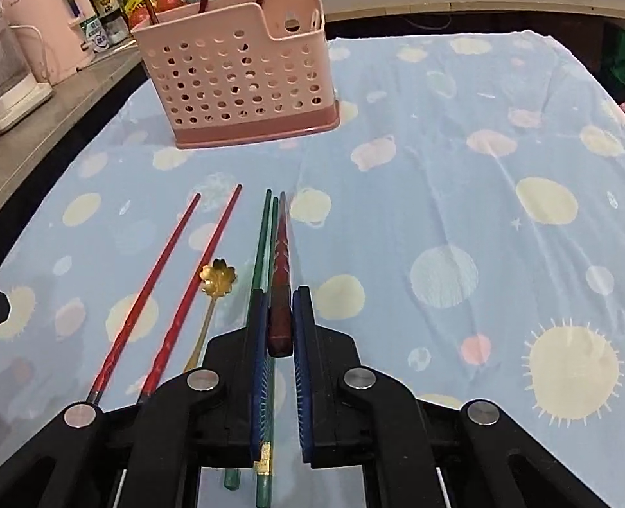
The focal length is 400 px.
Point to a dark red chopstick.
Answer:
[281, 248]

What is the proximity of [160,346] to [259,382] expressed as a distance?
0.206 meters

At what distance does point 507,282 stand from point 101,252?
340 millimetres

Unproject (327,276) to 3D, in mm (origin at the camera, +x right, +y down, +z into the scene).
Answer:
(10, 16, 277)

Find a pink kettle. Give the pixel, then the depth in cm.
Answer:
(49, 29), 57.8 cm

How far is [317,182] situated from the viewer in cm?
34.0

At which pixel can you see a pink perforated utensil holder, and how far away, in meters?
(241,74), 0.350 meters

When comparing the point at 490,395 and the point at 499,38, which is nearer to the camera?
the point at 490,395

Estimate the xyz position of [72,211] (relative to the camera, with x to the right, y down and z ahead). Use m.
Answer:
(-0.268, -0.041, 0.386)

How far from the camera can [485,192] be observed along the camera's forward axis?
293 millimetres

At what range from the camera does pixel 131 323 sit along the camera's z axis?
28.0 centimetres

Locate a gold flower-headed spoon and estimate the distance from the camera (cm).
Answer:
[217, 275], 28.4 cm

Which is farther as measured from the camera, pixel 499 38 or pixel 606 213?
pixel 499 38

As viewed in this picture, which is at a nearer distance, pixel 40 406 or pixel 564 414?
pixel 564 414

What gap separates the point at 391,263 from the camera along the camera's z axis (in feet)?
0.893

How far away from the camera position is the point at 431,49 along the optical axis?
480 millimetres

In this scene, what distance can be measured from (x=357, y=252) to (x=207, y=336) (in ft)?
0.396

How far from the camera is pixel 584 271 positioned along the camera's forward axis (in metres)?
0.230

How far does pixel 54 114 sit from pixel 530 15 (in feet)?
2.857

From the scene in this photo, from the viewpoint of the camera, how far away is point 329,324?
0.254 m

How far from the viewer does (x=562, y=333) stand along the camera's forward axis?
8.26 inches
